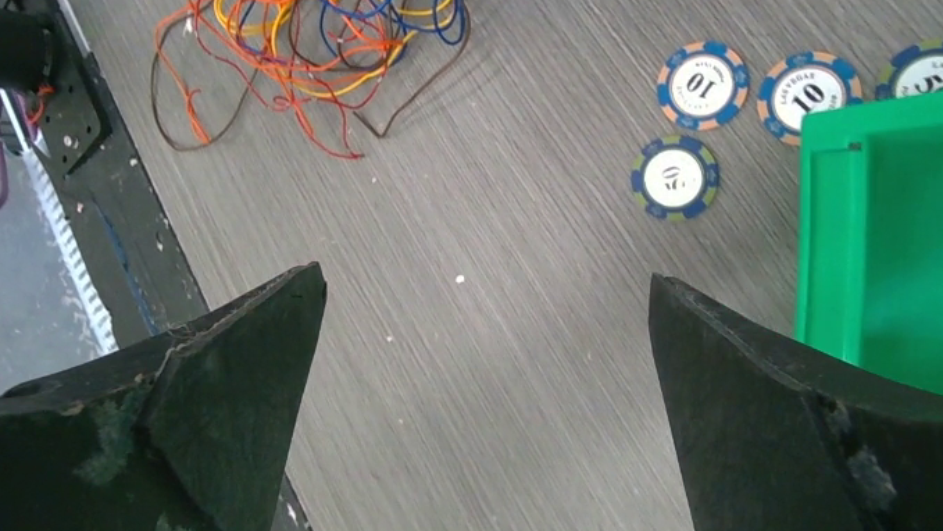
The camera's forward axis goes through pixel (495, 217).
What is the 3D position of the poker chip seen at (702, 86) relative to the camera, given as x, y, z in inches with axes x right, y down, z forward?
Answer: (3.7, -2.3, 10.8)
